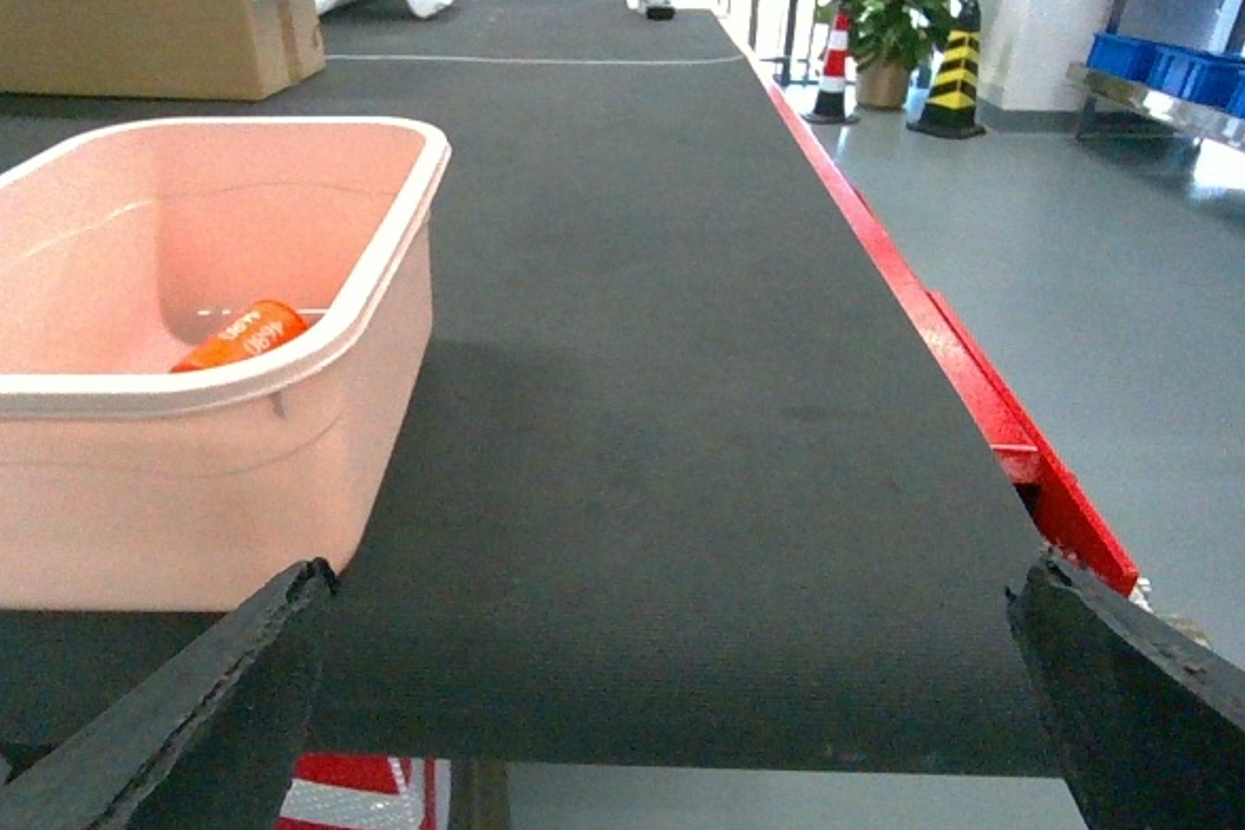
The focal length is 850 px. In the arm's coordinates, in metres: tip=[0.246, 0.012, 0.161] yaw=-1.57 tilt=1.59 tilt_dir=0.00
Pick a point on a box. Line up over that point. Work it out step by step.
Box: pixel (85, 479)
Where the gripper would land: below the picture
Offset right in the picture ≈ -0.204 m
Offset up in the picture ≈ 0.182 m
Picture right, in the arm's axes = (cos(yaw), sin(yaw)) = (cos(-1.57), sin(-1.57)) = (0.001, -1.000)
Picture up, in the arm's axes = (-sin(yaw), cos(yaw)) = (1.000, 0.001)
Move = offset right × picture right + offset up × picture up = -0.204 × (0.001, -1.000) + 0.182 × (1.000, 0.001) = (0.182, 0.204) m
Target = tip + move = (0.246, 0.012) + (0.182, 0.204) = (0.428, 0.216) m
Length of the move = √(0.182² + 0.204²) = 0.273 m
Lined up before moving (within 0.02 m)? 0.273 ≥ 0.02, so no
